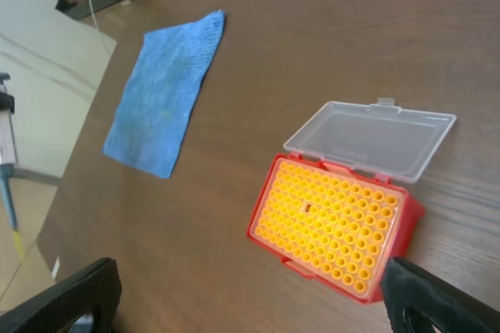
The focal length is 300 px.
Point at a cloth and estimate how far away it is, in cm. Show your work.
Location: (147, 130)
Edges: (134, 168), (187, 23)
Apparent size = sqrt((187 - 134)**2 + (168 - 23)**2) = 154 px
Actual size ~ 30.2 cm
Distance = focal length * actual size / apparent size = 300 * 30.2 / 154 = 58.8 cm
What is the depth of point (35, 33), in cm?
138.2
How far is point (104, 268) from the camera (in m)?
0.090
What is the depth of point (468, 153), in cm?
23.8
